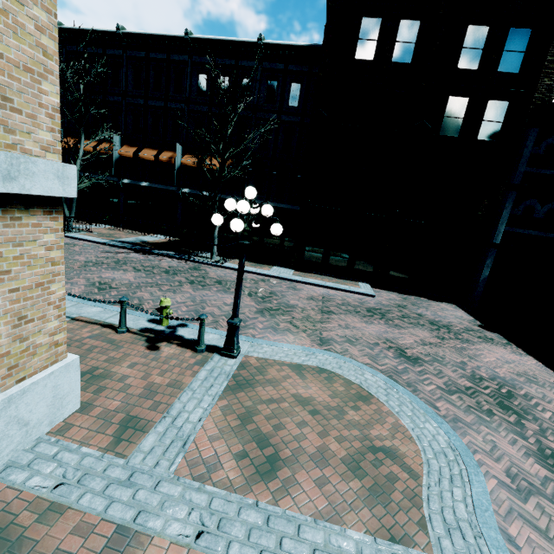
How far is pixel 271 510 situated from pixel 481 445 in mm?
4139

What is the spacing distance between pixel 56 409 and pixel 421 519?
16.4ft

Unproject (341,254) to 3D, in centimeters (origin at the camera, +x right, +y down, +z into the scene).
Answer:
(377, -129, 1617)

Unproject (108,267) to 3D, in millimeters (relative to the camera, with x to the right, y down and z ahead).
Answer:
(-7151, -386, 11766)

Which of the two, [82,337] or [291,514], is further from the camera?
[82,337]

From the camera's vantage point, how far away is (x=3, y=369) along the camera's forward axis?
3.15 meters

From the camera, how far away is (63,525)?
2799 mm

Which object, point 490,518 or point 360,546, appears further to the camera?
point 490,518

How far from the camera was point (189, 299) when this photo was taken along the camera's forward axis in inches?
382

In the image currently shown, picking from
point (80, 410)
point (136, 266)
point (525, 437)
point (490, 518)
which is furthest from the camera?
point (136, 266)

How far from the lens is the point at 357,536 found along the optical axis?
3092 mm

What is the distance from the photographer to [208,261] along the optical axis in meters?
15.1

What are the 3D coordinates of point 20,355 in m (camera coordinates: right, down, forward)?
(-3.07, 0.94, 3.32)

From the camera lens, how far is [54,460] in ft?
11.1

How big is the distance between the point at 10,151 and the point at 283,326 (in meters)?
7.11

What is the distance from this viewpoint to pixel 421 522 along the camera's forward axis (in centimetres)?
338

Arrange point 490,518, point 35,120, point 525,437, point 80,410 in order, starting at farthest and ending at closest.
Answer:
point 525,437
point 80,410
point 490,518
point 35,120

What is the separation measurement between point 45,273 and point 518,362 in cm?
1213

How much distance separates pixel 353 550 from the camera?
296 cm

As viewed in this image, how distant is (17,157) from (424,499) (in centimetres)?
623

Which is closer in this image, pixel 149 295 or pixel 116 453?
pixel 116 453

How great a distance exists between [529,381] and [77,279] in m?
14.6

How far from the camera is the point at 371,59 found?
45.7 ft
